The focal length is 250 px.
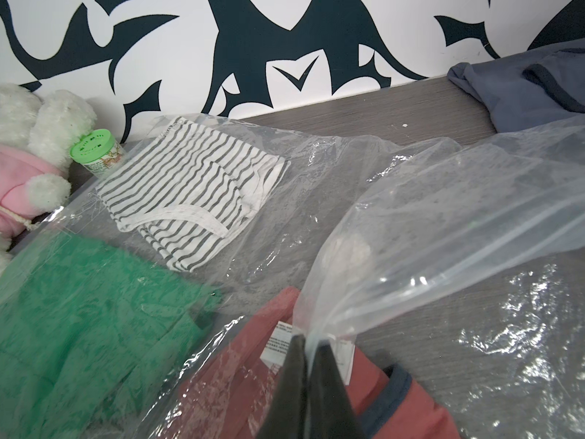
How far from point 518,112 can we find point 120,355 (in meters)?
0.588

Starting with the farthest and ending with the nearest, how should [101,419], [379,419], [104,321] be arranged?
[104,321] > [101,419] > [379,419]

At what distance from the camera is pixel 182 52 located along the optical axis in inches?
16.46

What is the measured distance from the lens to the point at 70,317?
0.291 m

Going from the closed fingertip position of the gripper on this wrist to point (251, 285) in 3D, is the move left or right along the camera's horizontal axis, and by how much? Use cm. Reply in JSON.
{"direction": "left", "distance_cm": 5.1}

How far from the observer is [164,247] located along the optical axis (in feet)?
1.059

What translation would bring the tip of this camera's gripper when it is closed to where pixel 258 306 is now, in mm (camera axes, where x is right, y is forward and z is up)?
(-40, 172, -39)

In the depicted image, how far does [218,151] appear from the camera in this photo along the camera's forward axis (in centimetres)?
40.6

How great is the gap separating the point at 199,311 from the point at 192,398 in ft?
0.239

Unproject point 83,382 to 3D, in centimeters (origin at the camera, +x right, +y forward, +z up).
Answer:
(-20.5, 25.3, -14.9)

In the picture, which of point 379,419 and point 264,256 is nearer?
point 379,419

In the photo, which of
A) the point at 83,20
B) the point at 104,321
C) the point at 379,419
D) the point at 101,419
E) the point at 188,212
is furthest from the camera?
the point at 83,20

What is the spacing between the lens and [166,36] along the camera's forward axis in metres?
0.400

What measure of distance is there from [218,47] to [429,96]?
384 millimetres

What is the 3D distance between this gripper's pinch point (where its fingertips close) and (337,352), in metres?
0.127

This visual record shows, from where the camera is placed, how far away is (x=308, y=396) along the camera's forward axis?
0.071 m

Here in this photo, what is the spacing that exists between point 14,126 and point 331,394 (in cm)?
57.7

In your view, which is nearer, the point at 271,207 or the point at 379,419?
the point at 379,419

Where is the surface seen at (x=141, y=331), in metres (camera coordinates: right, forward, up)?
(-0.158, 0.266, -0.109)

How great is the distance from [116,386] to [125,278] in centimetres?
10.6

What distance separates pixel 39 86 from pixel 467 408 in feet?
2.375

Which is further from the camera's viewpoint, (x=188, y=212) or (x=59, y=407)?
(x=188, y=212)

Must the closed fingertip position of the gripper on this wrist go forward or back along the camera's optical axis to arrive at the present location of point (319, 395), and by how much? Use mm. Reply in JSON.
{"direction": "back", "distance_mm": 28}

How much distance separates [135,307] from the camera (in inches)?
11.06

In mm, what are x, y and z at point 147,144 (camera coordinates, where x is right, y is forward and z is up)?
(-259, 445, 126)

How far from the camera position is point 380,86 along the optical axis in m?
0.483

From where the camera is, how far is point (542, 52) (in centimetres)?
40.0
